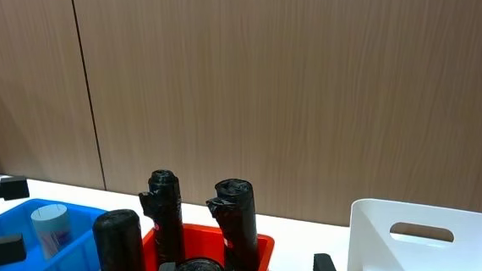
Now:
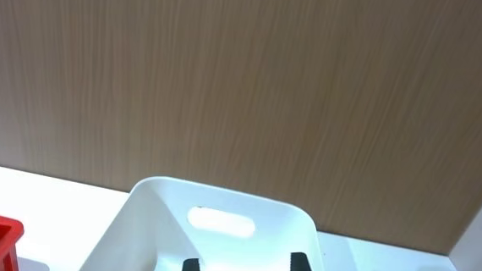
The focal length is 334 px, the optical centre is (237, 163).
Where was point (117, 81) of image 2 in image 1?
[310, 132]
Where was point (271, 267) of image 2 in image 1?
out of view
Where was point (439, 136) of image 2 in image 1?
out of view
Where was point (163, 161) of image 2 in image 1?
[347, 193]
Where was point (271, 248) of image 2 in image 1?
[475, 257]
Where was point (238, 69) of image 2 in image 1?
[413, 108]
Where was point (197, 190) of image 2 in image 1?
[399, 208]
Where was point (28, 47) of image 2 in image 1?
[245, 116]
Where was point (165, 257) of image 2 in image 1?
[369, 269]
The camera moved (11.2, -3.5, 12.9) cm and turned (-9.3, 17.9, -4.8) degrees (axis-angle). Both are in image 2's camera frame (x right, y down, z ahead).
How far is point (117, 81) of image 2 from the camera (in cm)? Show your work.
Same point in image 1: (310, 132)
Lens distortion: small
Corrected for the turn = (310, 132) rotated by (9.3, -17.9, 4.8) degrees = (210, 79)
Shift in x = 210 - 117 = 93 px
Pixels from centre = 210 - 237 = -27 px
Depth = (focal length × move right - pixels from centre × move ahead) / shift = (334 × 11.2 - (-27) × 12.9) / 93 = (3740.8 - (-348.3)) / 93 = 4089.1 / 93 = 44.0 cm
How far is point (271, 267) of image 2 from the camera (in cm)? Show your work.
Same point in image 1: out of view, so can't triangulate
Depth ≈ 39.8 cm
